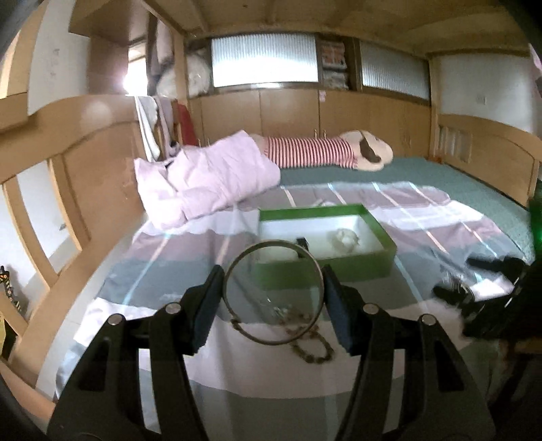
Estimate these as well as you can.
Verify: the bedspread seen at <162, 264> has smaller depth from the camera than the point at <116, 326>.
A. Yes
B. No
B
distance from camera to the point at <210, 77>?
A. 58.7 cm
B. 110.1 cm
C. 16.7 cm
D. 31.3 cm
B
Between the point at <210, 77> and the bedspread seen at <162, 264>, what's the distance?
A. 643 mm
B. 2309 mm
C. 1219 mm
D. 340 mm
C
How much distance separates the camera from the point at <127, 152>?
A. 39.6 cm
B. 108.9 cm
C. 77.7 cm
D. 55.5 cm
D
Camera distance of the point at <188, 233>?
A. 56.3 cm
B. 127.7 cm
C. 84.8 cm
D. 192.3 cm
A
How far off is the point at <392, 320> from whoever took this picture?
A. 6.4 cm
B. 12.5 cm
A
